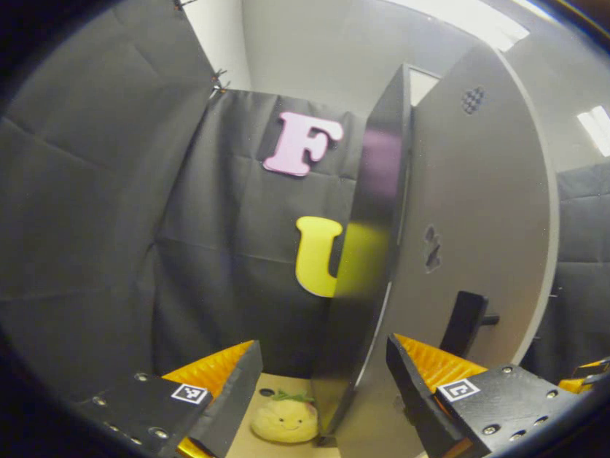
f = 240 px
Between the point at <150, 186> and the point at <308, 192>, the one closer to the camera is the point at <150, 186>.
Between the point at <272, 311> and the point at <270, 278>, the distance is 152 millimetres.
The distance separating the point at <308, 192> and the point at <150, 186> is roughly 609 millimetres.
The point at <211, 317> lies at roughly 802 millimetres from the camera.
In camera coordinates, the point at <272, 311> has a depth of 840 millimetres.
